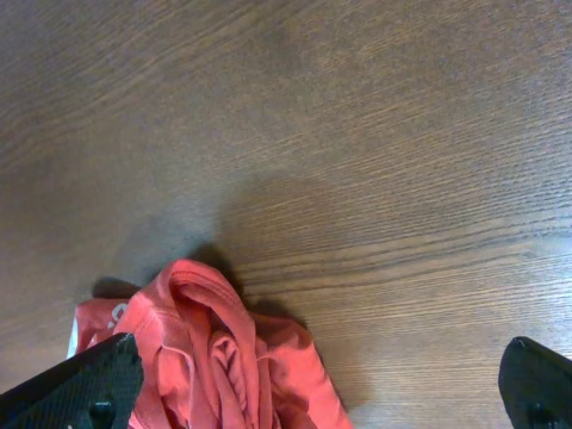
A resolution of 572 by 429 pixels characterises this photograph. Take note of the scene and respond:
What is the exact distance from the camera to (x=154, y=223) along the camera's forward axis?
1.050ft

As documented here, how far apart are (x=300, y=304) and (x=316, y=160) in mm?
111

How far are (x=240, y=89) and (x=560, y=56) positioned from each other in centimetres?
17.6

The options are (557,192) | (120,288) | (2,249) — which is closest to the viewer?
(557,192)

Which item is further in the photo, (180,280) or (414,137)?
(180,280)

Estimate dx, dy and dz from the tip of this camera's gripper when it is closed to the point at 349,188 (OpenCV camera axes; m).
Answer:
(0.032, -0.050, 0.145)

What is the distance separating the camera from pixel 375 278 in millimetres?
254

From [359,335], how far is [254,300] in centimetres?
8.5

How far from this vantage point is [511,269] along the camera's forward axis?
0.703 feet

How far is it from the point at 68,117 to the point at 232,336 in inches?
8.45

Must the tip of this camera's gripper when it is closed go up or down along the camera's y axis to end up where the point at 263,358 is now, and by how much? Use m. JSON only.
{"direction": "down", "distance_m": 0.066}

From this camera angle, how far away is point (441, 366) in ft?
0.840

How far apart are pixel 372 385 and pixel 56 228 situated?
0.312 metres

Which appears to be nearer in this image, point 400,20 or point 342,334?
point 400,20

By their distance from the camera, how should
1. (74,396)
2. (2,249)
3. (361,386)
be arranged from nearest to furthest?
(74,396), (361,386), (2,249)

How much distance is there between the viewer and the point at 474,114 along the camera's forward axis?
195 mm

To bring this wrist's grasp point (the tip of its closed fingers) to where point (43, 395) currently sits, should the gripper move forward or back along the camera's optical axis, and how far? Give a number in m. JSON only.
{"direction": "back", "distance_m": 0.028}

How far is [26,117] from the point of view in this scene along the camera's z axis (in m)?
0.338

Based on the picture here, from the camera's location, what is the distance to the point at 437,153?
0.209 m

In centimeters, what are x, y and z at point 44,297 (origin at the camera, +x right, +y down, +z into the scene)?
(-25.0, 8.6, 42.5)

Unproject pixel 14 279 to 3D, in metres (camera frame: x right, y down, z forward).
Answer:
(-0.286, 0.069, 0.436)

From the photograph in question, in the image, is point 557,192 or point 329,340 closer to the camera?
point 557,192

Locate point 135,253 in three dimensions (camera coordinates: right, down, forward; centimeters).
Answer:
(-12.8, 3.3, 34.3)

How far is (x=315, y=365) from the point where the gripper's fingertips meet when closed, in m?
0.207

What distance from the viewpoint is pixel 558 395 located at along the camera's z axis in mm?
69

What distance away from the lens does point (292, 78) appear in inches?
9.05

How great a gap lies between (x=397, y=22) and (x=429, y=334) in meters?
0.193
